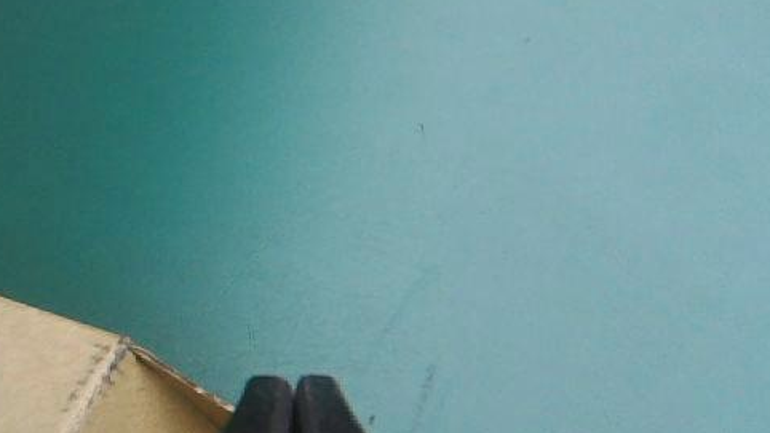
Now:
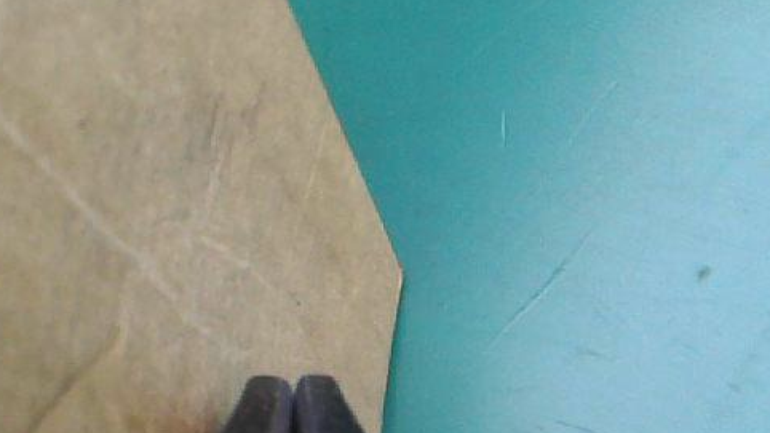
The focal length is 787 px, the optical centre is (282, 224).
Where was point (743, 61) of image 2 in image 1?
[363, 292]
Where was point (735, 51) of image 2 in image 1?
[358, 286]
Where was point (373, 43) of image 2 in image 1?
[148, 296]
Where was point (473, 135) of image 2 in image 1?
[224, 356]
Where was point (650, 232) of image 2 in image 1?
hidden
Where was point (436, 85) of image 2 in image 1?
[195, 323]
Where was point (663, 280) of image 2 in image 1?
out of view
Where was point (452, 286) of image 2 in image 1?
out of view
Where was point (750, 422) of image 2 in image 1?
out of view
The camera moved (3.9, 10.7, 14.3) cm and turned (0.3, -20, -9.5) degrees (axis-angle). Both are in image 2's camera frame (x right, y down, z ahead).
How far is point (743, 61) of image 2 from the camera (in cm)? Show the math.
Same point in image 1: (363, 292)
Lens distortion: small
Corrected for the turn = (363, 292) rotated by (-0.3, 20, 9.5) degrees = (648, 342)
Disparity in y = 342 - 61 = 281 px
Pixels from centre = 342 - 224 = 118 px
Depth = (focal length · move down - pixels from centre · move ahead) / disparity = (787 · 10.7 - 118 · 14.3) / 281 = (8420.9 - 1687.4) / 281 = 6733.5 / 281 = 24.0 cm
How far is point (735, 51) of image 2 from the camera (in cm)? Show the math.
Same point in image 1: (358, 286)
Lens distortion: small
Corrected for the turn = (358, 286) rotated by (-0.3, 20, 9.5) degrees = (643, 334)
Disparity in y = 334 - 51 = 283 px
Pixels from centre = 334 - 224 = 110 px
Depth = (focal length · move down - pixels from centre · move ahead) / disparity = (787 · 10.7 - 110 · 14.3) / 283 = (8420.9 - 1573) / 283 = 6847.9 / 283 = 24.2 cm
